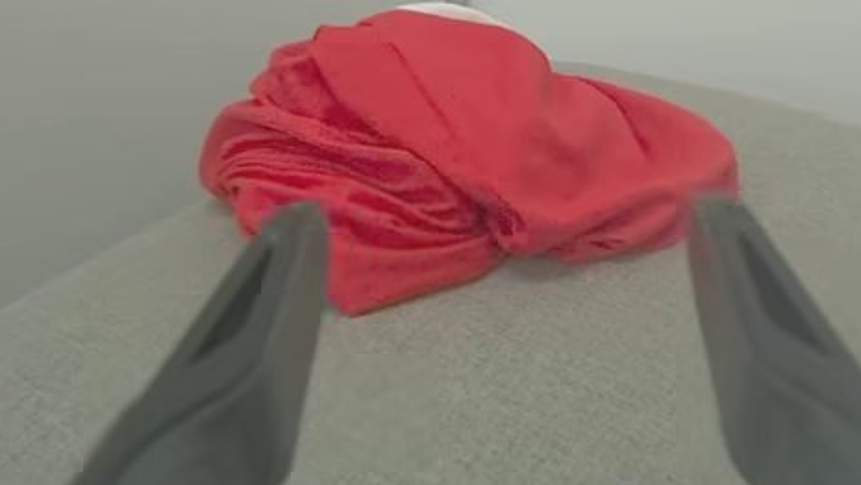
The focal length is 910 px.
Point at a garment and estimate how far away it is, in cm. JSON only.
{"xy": [463, 152], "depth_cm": 35.7}
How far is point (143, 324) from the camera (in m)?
0.35
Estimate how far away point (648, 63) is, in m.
0.81
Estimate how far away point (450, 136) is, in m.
0.36
